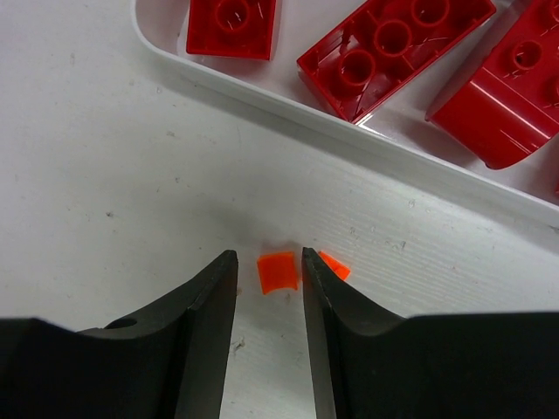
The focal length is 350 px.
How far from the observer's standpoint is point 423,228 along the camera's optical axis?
15.3 cm

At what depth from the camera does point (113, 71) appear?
0.16 m

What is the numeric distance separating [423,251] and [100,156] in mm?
155

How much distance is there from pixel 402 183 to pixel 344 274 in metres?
0.05

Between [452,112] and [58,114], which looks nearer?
[452,112]

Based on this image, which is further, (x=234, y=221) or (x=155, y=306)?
(x=234, y=221)

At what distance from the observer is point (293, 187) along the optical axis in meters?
0.15

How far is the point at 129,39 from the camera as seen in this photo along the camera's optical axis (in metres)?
0.15

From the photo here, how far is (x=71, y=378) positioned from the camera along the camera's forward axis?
0.127ft

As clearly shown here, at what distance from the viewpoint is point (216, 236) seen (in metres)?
0.16

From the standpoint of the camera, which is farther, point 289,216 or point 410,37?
point 289,216

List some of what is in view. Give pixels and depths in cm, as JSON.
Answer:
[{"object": "table", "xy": [105, 175], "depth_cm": 16.1}, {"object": "white tray", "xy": [367, 131], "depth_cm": 11.4}]

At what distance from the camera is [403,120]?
0.14 meters

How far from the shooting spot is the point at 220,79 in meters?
0.12

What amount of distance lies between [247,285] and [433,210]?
0.09 metres

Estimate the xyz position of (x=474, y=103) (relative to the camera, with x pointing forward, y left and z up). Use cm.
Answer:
(11.0, -6.2, 3.5)

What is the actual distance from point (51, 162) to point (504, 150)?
19.1 cm

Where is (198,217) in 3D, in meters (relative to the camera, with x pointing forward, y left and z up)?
(0.160, 0.038, -0.003)
